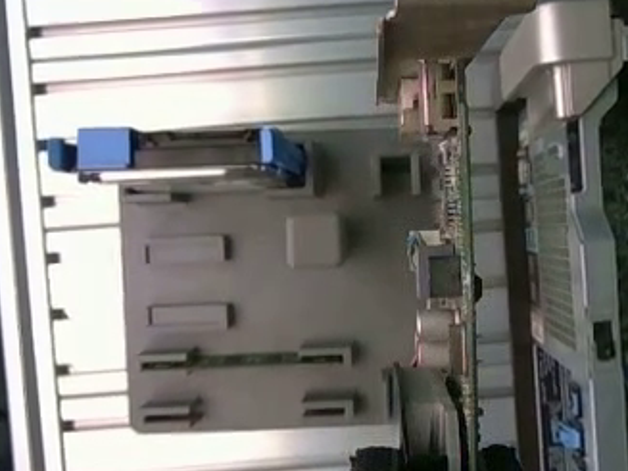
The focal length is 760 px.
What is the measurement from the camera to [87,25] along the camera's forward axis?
1.861 feet

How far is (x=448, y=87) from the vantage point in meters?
0.15

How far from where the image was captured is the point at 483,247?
529 millimetres

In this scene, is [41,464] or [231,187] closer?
[231,187]

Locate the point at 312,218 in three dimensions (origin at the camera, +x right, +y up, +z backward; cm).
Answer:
(0.0, 0.9, -39.5)

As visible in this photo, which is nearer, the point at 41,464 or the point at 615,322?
the point at 615,322

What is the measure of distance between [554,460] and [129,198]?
0.32m

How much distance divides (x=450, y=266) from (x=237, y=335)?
15.90 inches

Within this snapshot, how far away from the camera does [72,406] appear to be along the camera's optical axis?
1.868 ft

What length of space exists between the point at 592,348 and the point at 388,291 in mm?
194

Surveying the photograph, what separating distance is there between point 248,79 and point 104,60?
104mm

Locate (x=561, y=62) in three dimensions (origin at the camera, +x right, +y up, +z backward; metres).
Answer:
(0.122, 0.085, -0.361)

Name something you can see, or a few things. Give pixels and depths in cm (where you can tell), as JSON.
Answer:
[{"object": "grey parts fixture", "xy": [233, 350], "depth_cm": 54.2}, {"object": "gpu", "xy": [440, 252]}, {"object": "open computer case", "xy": [571, 154], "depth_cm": 37.2}]

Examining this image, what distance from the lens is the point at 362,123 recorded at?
0.54 meters

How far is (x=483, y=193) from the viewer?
529 millimetres

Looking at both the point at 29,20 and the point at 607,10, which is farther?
the point at 29,20

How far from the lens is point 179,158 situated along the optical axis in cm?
39.5

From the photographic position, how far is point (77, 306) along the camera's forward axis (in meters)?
0.57
